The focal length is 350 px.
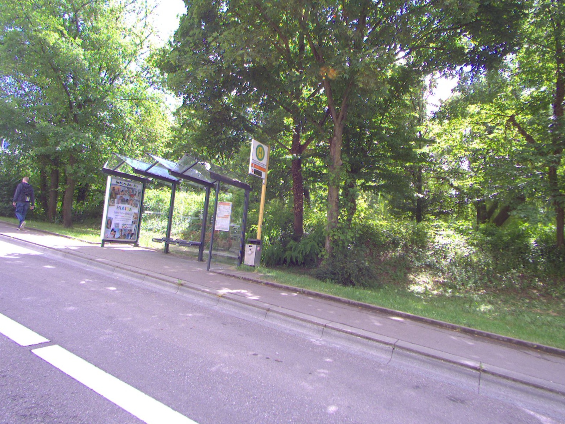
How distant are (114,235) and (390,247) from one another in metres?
9.77

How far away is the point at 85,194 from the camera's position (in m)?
23.3

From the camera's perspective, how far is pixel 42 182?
19771 mm

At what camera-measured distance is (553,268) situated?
1079 centimetres

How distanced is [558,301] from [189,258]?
1031cm

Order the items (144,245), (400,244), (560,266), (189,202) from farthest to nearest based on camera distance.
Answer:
(189,202) → (144,245) → (400,244) → (560,266)

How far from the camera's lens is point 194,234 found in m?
16.4

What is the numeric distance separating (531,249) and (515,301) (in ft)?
11.6

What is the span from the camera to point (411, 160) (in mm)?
11627

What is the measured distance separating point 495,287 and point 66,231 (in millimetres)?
15735

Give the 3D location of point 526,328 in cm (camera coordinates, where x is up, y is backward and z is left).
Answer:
(-208, -651, -451)

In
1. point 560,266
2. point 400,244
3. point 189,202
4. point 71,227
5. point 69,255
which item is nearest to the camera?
point 69,255

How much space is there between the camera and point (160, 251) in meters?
13.1

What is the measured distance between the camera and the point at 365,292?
8.76m

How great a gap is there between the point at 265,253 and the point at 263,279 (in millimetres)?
3719

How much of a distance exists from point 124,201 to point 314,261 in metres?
6.85

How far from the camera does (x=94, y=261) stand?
8.03m

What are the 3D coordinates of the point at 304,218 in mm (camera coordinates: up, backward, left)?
(-316, -16812, -1065)

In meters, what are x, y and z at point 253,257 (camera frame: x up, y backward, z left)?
(-1.21, -9.50, 0.80)

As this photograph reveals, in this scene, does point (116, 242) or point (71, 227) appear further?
point (71, 227)

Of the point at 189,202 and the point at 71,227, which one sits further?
the point at 189,202

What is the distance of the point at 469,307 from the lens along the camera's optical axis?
8642 mm
